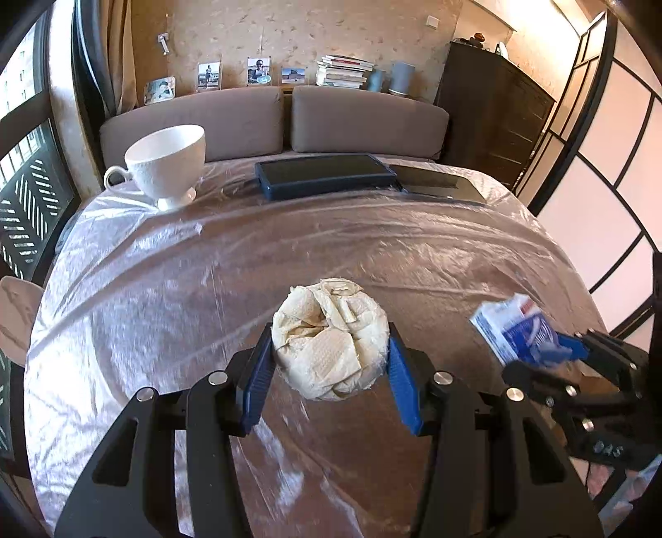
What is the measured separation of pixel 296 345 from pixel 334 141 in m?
1.264

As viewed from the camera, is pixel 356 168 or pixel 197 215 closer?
pixel 197 215

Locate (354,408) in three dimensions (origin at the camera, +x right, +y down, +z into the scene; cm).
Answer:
(1.5, 7.9, 13.1)

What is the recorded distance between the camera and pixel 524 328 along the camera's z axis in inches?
4.96

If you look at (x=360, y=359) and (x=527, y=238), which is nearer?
(x=360, y=359)

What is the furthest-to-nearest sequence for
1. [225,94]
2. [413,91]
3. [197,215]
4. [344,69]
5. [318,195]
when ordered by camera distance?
[413,91]
[344,69]
[225,94]
[318,195]
[197,215]

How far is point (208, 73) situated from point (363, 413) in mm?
1439

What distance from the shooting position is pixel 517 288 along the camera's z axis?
21.0 cm

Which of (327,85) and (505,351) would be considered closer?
(505,351)

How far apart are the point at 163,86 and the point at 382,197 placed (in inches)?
52.20

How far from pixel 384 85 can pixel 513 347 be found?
158.5 centimetres

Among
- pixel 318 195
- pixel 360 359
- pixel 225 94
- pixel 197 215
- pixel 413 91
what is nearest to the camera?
pixel 360 359

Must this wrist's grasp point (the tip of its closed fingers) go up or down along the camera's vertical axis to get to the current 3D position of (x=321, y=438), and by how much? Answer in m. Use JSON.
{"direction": "down", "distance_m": 0.056}

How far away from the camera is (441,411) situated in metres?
0.062

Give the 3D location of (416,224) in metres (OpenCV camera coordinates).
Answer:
(0.090, -0.048, 0.245)

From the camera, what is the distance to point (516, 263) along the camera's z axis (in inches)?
9.24

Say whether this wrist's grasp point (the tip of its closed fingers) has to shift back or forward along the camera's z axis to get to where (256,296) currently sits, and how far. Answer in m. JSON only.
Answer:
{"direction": "forward", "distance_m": 0.039}

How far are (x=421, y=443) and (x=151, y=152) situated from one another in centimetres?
33.3

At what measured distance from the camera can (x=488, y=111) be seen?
1.045 metres

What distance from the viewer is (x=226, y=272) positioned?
0.586 ft

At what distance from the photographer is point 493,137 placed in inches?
46.69

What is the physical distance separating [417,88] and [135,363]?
1.842 meters

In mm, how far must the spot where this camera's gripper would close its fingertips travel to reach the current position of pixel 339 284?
32

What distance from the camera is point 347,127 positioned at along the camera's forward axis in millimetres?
1116

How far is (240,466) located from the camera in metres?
0.100

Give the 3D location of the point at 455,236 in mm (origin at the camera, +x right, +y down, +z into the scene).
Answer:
(135, -37, 244)

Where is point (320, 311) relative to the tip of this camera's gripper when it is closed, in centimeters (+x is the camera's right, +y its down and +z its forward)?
(-0.3, -1.8, -2.2)
